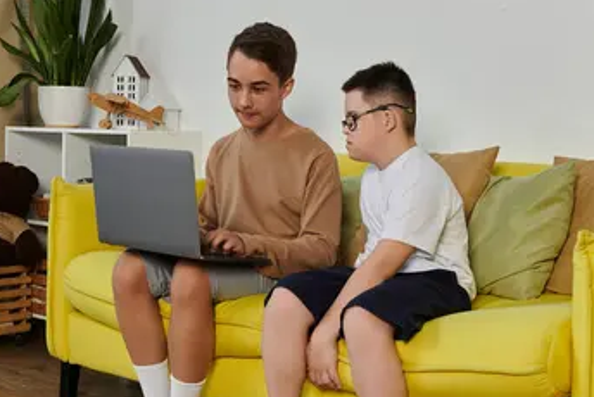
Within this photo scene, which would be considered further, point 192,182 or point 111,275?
point 111,275

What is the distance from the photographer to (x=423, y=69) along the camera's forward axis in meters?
2.72

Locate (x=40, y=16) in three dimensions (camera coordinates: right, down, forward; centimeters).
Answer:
(-89, -63, 347)

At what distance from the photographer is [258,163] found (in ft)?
7.64

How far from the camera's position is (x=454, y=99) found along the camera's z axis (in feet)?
8.74

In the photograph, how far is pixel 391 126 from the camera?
2.05 metres

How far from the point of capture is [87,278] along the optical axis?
94.8 inches

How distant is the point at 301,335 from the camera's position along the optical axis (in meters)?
1.95

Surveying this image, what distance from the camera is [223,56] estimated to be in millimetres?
3224

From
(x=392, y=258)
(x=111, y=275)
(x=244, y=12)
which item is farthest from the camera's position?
(x=244, y=12)

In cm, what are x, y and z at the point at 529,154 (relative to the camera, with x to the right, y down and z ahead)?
(57, -11, 254)

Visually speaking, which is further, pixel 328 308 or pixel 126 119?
pixel 126 119

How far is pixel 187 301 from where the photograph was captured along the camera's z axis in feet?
6.87

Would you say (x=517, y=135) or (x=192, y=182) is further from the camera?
(x=517, y=135)

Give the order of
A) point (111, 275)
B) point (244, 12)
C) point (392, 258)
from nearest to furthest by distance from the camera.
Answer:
point (392, 258), point (111, 275), point (244, 12)

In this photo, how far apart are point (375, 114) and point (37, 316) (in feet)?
5.98

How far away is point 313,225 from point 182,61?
1.30 m

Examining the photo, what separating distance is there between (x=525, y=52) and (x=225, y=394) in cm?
112

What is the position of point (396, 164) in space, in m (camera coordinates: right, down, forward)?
(0.20, -0.07, 2.02)

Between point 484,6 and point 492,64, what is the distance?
0.50 ft

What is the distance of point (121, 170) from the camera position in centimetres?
209

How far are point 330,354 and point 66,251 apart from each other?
924 millimetres

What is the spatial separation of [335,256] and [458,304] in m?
0.38
